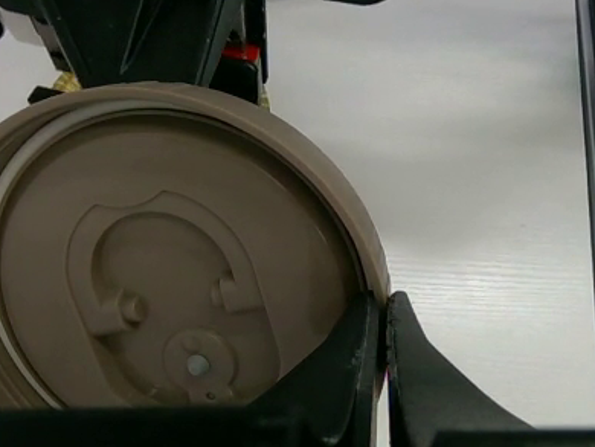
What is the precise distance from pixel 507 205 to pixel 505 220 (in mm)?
14

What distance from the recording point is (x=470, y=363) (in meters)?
0.432

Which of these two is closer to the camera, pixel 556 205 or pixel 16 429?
pixel 16 429

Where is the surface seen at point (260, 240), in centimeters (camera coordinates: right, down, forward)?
(-0.9, 0.4, 15.1)

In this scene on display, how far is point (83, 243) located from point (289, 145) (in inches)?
2.36

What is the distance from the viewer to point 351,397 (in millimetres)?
83

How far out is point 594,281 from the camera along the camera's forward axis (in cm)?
45.7

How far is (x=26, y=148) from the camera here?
151 mm

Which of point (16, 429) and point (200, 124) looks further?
point (200, 124)

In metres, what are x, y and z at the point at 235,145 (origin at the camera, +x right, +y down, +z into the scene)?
(-0.014, -0.018, 0.145)

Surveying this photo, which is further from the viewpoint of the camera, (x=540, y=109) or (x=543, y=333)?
(x=540, y=109)

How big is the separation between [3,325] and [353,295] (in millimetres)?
93

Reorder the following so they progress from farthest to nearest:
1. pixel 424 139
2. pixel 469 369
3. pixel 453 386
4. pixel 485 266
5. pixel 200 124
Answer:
pixel 424 139 > pixel 485 266 > pixel 469 369 > pixel 200 124 > pixel 453 386

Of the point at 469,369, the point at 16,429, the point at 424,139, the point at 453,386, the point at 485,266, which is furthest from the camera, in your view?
the point at 424,139

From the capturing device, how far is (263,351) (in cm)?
16.3

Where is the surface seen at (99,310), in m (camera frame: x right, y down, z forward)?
(-0.051, 0.023, 0.161)

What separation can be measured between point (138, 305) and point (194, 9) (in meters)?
0.089

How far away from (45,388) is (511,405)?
13.65 inches

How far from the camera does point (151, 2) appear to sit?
0.186m

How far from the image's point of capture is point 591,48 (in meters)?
0.534

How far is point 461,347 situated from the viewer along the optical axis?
17.22 inches

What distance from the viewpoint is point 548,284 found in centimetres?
45.3
